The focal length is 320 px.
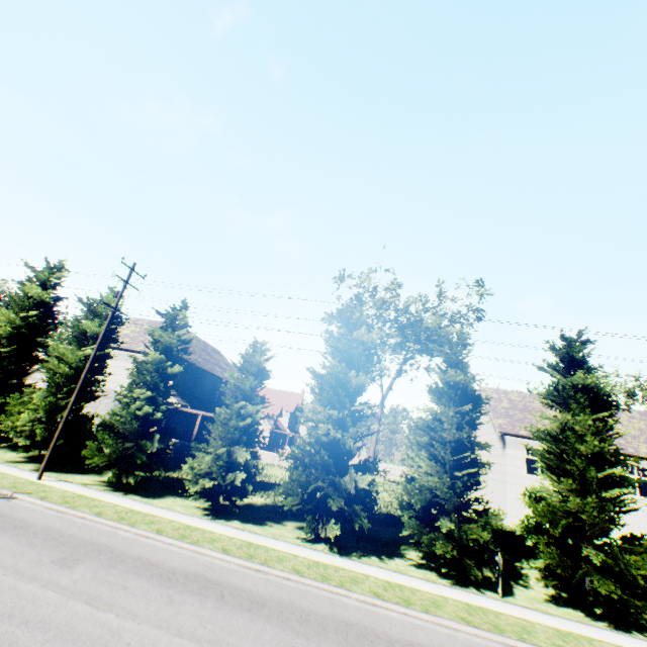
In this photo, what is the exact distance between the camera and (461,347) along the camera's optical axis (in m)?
17.0

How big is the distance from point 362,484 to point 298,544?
141 inches

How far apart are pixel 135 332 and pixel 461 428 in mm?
29645

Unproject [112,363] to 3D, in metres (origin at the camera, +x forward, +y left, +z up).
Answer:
(27.56, 17.96, -3.40)

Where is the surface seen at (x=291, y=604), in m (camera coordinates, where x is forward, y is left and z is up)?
(8.91, 0.88, -7.72)

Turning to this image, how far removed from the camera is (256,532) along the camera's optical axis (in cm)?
1407

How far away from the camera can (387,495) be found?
82.6ft

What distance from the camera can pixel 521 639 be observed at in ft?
30.6

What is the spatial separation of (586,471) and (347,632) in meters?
11.7

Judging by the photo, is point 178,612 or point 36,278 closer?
point 178,612

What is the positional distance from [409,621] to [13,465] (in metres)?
20.2

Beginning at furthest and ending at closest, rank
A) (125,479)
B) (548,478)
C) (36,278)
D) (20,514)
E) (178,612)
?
1. (36,278)
2. (125,479)
3. (548,478)
4. (20,514)
5. (178,612)

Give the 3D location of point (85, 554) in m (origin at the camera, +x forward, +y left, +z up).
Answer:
(9.30, 6.85, -6.64)

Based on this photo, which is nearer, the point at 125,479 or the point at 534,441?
the point at 125,479

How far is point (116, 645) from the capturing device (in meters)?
6.10

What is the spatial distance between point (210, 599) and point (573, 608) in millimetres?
14469

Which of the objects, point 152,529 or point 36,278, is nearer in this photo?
point 152,529

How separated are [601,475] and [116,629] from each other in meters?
16.5

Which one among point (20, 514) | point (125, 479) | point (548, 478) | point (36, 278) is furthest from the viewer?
point (36, 278)

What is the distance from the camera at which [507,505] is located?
879 inches

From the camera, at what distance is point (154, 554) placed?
33.5 feet

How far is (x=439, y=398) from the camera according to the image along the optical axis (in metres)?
16.0

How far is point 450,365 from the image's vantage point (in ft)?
54.4
